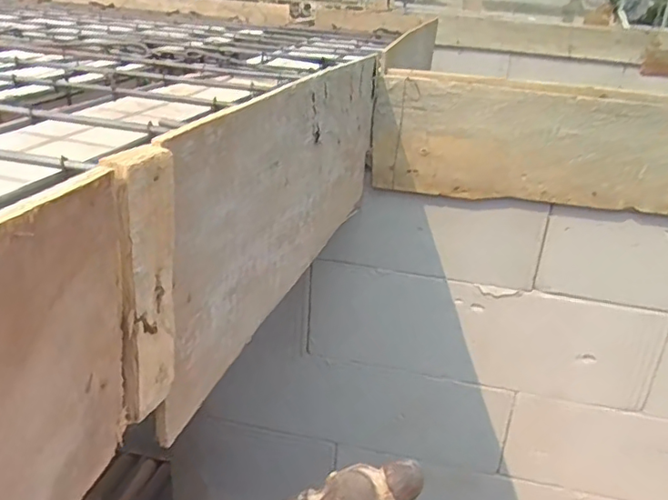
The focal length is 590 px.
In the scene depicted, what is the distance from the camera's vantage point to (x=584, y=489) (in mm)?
1064

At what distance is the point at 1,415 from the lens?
0.221m

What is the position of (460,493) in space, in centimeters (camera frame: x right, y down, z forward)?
(25.4, 49.0, 118.5)

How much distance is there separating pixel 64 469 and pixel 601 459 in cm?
99.7

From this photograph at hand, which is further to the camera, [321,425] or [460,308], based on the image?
[321,425]

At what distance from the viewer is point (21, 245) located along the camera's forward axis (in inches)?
8.35

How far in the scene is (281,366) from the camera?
1172 millimetres

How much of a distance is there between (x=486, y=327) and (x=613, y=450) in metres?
0.302

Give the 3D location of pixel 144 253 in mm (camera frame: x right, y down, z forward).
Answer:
(-94, 2, 291)

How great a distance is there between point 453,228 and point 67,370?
0.776m

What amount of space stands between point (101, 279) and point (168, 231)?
4.9 centimetres

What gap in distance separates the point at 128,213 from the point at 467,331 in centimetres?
84.1

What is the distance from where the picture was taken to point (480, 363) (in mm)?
1055

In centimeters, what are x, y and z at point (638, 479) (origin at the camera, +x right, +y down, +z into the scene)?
(52.9, 39.9, 102.2)

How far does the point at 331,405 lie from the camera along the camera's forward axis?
1150mm

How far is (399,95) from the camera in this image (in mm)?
915

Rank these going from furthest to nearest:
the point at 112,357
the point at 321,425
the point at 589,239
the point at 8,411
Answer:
the point at 321,425 > the point at 589,239 > the point at 112,357 > the point at 8,411

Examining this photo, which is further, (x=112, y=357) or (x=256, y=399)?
(x=256, y=399)

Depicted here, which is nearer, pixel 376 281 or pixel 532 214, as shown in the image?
pixel 532 214

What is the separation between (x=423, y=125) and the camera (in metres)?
0.933

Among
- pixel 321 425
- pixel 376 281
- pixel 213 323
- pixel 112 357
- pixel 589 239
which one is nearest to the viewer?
pixel 112 357

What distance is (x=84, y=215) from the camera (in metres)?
0.247

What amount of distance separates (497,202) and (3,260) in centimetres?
84.5
